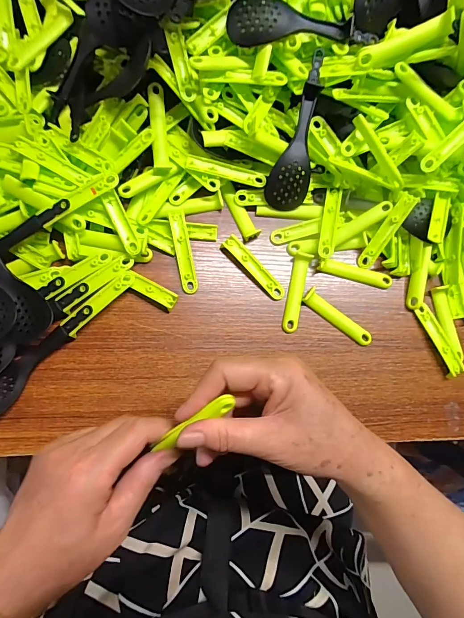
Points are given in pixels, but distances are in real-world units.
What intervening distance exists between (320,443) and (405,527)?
9.6cm

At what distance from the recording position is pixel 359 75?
0.318m

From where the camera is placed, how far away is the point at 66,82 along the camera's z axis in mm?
321

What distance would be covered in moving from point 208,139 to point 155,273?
0.430 ft

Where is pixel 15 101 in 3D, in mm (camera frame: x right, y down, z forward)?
(-195, -186, 320)

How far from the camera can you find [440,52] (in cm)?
31.4

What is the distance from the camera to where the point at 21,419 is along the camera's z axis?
286mm

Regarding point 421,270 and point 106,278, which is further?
point 421,270

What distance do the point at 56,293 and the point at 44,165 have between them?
0.112 m

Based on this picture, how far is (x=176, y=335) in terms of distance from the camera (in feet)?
1.051

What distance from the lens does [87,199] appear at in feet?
1.000

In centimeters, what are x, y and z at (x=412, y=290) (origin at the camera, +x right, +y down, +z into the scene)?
(17.6, -1.7, 35.3)

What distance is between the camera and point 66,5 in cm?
33.3

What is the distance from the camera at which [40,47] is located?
1.075 ft

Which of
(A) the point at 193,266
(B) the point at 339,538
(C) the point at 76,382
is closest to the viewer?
(C) the point at 76,382

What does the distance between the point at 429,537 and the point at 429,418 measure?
115mm

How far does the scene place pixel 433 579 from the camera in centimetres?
25.0

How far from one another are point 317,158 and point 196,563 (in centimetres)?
38.9

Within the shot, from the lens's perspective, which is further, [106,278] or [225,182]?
[225,182]

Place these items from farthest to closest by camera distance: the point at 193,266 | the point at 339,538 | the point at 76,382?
the point at 339,538 > the point at 193,266 > the point at 76,382

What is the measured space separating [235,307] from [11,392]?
8.26 inches

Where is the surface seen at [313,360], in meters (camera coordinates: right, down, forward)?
(0.077, 0.049, 0.332)

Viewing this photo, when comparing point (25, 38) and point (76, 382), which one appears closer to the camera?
point (76, 382)
